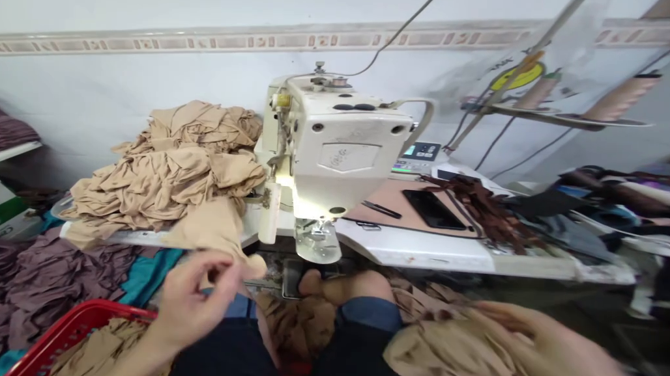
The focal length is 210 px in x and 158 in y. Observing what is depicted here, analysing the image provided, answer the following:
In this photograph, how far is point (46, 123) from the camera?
71.2 cm

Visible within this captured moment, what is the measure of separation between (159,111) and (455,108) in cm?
119.4

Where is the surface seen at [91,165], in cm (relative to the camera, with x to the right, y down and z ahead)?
(-166.2, -18.7, 95.3)

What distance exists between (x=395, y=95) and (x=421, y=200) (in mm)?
673

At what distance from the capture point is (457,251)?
62.7cm

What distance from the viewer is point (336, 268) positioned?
4.350 ft

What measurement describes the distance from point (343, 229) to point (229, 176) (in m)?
0.353

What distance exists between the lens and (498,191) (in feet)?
3.235

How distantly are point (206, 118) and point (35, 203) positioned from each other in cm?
241.4

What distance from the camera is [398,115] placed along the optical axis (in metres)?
0.182

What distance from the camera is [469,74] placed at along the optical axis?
904 millimetres

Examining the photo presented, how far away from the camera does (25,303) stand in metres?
0.675

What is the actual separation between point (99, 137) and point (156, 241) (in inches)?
46.35

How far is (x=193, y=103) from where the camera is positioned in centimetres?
63.8

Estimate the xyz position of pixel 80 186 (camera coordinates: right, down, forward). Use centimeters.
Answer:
(-73.5, 0.8, 39.8)

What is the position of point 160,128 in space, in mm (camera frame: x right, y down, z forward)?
(-632, -293, 576)

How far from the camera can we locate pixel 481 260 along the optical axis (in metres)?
0.635

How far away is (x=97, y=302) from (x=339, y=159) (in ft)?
3.736
